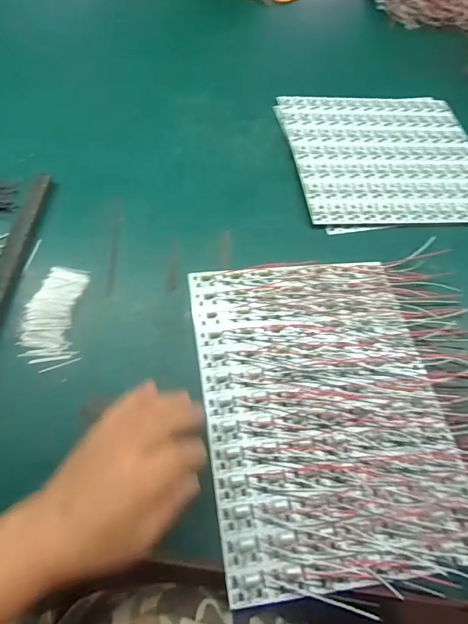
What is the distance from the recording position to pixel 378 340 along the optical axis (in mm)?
483

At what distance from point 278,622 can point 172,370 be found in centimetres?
21.5

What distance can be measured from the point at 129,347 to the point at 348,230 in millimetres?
319

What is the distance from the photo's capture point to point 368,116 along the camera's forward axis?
0.615 meters

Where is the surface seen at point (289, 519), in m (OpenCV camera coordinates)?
(0.044, 0.174, 0.410)

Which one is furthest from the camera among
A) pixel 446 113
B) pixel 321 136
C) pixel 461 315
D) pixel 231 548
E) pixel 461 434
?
pixel 446 113

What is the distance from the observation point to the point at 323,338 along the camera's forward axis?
471mm

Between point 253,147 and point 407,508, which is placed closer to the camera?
point 407,508

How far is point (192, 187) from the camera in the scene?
52.9 centimetres

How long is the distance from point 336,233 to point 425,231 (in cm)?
12.0

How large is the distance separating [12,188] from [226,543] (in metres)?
0.442

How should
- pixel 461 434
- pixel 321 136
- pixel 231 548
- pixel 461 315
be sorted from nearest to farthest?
pixel 231 548
pixel 461 434
pixel 461 315
pixel 321 136

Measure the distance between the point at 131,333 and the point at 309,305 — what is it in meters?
0.205

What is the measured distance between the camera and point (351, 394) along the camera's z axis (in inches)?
17.91

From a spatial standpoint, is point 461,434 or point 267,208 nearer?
point 461,434

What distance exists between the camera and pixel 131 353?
427mm

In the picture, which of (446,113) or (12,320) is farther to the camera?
(446,113)

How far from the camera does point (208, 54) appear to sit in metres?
0.675

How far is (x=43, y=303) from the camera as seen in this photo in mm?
406

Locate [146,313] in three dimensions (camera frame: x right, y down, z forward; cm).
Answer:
(-9.9, -0.2, 44.2)

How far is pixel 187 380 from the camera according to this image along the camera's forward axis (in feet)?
1.407

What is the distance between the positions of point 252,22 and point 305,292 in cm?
59.0

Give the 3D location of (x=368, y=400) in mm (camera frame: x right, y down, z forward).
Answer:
(132, 81, 457)
